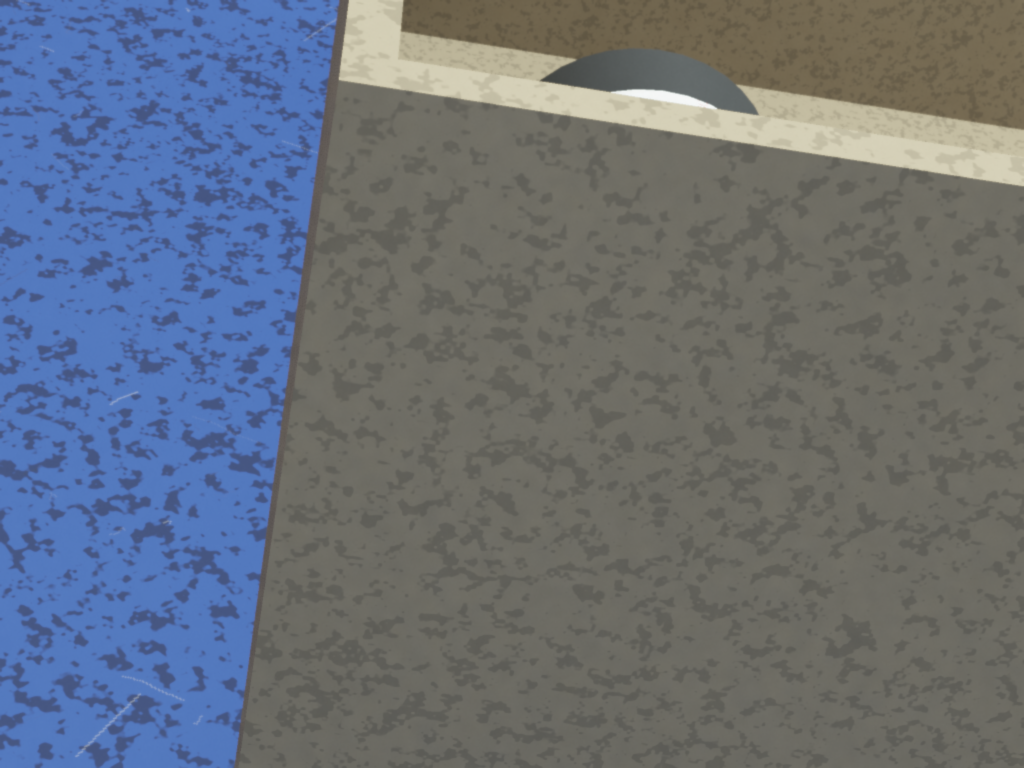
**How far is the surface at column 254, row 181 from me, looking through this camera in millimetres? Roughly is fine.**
438mm.

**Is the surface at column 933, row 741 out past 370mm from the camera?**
No.

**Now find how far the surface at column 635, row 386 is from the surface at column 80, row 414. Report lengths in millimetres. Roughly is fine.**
218mm.

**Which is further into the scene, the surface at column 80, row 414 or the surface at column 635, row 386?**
The surface at column 80, row 414.

